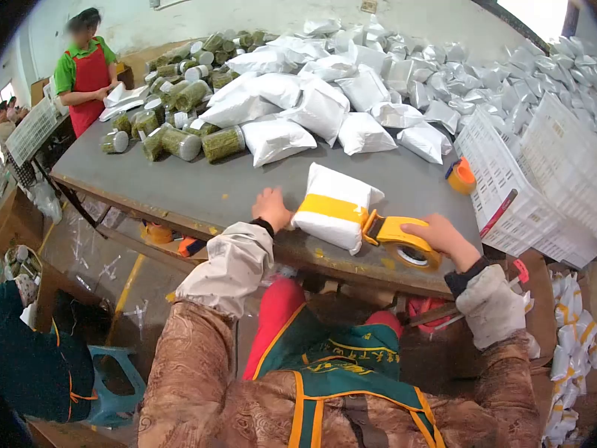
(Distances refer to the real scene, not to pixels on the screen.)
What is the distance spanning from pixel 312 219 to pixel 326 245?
83mm

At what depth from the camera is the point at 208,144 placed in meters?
0.61

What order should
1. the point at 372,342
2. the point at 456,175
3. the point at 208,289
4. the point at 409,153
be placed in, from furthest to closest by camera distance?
the point at 409,153 → the point at 456,175 → the point at 372,342 → the point at 208,289

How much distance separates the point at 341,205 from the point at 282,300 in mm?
328

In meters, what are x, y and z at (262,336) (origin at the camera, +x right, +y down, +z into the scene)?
(-0.098, 0.296, 0.551)

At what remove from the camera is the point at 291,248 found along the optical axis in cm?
54.8

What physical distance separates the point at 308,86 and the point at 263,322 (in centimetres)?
71.9

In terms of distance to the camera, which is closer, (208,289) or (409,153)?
(208,289)

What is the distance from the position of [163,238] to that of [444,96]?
160.4cm

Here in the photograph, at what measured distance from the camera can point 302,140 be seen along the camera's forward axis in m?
0.64

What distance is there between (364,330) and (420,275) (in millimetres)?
250

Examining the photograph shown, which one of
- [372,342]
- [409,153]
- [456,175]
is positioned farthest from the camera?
[409,153]

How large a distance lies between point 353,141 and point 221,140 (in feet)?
1.31

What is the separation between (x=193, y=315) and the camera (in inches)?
10.18

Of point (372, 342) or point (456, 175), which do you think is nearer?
point (372, 342)

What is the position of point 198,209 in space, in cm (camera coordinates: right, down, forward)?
(-28.5, -4.0, 60.9)

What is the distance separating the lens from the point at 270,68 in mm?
620

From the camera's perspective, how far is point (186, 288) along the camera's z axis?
29.1cm

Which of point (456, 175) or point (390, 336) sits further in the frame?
point (456, 175)

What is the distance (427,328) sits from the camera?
98.9 centimetres

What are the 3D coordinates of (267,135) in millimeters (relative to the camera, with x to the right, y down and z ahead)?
(-88, -249, 611)

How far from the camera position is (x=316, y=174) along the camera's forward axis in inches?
21.70

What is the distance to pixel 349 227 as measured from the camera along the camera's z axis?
462mm
